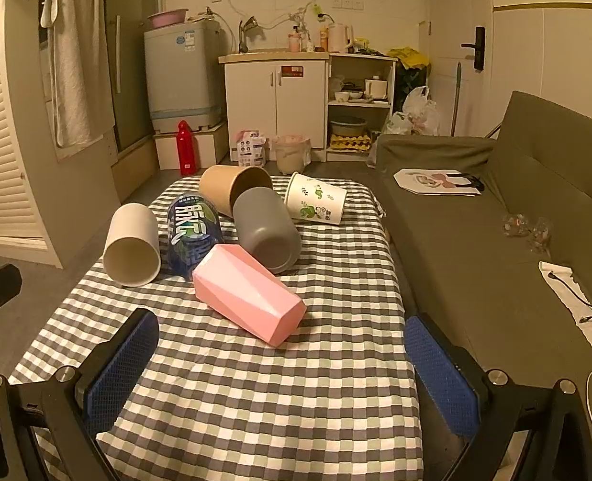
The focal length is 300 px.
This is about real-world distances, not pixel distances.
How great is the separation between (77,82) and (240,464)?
150.1 cm

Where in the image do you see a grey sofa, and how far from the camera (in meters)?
(522, 240), 0.739 meters

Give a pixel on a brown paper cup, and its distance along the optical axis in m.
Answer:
[230,185], 0.388 m

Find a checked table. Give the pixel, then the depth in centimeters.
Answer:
(259, 407), 20.8 centimeters

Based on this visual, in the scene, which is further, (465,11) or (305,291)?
(465,11)

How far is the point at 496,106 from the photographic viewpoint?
110.5cm

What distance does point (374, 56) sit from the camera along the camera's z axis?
1.73 meters

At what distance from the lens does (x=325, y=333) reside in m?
0.27

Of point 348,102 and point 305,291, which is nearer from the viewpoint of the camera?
point 305,291

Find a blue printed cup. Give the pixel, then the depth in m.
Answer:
(189, 233), 0.298 m

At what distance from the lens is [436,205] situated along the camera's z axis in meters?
0.91

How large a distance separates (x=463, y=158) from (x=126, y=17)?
213.3 cm

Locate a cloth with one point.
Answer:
(570, 302)

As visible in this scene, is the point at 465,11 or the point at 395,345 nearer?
the point at 395,345

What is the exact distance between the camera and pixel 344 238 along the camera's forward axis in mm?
409

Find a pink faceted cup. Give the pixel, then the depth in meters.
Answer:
[246,293], 0.247 meters

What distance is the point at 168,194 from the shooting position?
524 millimetres

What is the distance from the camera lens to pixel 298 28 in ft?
6.14

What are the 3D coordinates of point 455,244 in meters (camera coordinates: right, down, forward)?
(0.444, 0.016, 0.735)

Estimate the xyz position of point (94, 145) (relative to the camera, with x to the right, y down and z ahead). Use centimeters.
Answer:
(-106.9, -49.5, 124.2)

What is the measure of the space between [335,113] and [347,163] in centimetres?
40.6

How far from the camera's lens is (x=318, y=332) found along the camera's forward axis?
0.891ft

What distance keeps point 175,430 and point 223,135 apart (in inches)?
84.66
